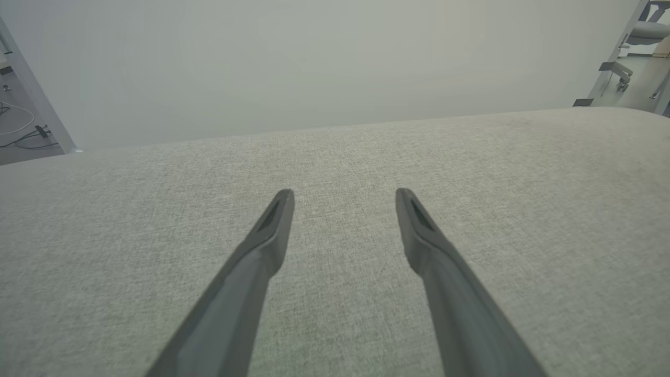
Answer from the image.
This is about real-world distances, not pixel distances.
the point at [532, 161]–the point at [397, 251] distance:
17.5 cm.
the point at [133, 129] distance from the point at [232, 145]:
35.9 cm.
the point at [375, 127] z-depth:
30.8 cm.
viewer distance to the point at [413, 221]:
8.4 cm.
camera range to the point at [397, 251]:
14.4 cm.
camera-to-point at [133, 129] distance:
47.7 cm.
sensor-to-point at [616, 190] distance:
19.3 cm.
